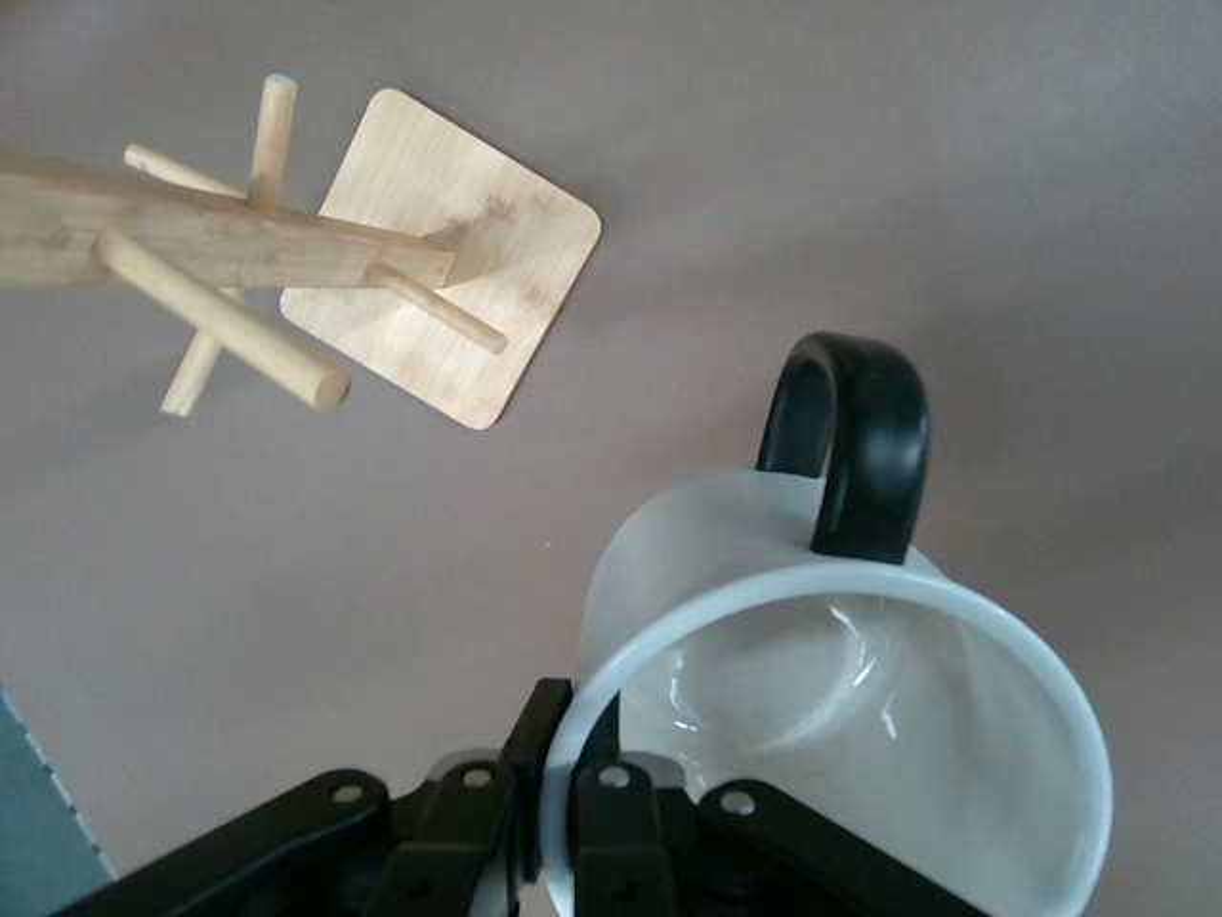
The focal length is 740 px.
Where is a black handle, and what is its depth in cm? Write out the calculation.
Pixel: (850, 396)
Edge pixels: (824, 553), (867, 338)
Size in the image = sqrt((867 - 824)^2 + (553 - 338)^2) = 219 px
True size: about 3.6 cm
Distance from the camera = focal length * true size / size in the image = 740 * 3.6 / 219 = 12.2 cm
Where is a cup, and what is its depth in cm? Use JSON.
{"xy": [821, 667], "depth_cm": 19.0}
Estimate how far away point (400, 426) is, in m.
0.505
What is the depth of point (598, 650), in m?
0.127
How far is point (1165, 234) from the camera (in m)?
0.443
